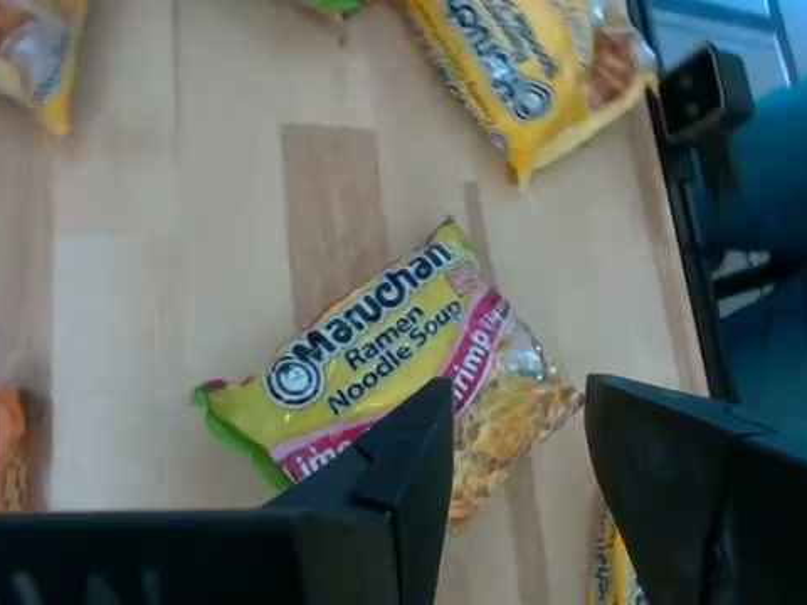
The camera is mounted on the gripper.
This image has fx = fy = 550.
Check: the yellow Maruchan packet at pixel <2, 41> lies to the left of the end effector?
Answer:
Yes.
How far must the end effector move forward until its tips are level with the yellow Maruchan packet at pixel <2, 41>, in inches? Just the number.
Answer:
4.4
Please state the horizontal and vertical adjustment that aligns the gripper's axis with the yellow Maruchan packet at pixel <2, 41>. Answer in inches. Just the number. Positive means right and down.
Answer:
-6.8, -3.1
